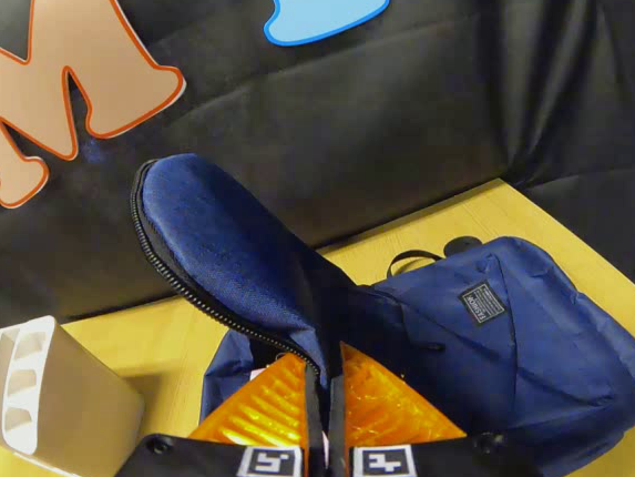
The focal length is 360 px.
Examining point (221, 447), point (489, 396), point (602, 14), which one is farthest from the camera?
point (602, 14)

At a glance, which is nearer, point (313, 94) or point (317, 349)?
point (317, 349)

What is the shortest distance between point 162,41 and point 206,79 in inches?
3.26

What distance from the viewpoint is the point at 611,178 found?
512 mm

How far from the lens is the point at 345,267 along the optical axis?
1.751 ft

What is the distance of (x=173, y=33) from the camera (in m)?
0.337

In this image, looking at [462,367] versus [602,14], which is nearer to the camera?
[462,367]

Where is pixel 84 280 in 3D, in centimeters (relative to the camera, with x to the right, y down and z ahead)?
(-42.7, 10.0, 54.9)

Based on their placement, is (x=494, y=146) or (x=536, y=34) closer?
(x=536, y=34)

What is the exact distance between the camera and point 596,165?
52.0cm

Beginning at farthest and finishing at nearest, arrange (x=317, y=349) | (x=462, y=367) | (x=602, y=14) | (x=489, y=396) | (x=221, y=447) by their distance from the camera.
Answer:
1. (x=602, y=14)
2. (x=462, y=367)
3. (x=489, y=396)
4. (x=317, y=349)
5. (x=221, y=447)

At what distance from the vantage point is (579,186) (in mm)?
534

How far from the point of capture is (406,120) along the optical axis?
1.529 feet

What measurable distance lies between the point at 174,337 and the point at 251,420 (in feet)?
1.675

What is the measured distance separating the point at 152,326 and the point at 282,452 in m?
0.589

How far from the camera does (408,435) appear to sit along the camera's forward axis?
0.263 ft

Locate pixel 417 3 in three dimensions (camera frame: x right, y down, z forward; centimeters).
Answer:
(13.1, -34.8, 35.9)

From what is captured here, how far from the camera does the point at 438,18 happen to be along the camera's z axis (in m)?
0.374

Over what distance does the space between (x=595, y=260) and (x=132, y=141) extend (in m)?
0.619

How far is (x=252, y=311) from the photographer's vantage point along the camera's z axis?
11.8 centimetres

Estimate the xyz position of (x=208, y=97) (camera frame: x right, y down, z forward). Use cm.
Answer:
(-14.0, -19.8, 39.9)

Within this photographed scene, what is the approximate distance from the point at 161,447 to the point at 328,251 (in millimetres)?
518

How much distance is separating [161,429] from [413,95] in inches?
24.67
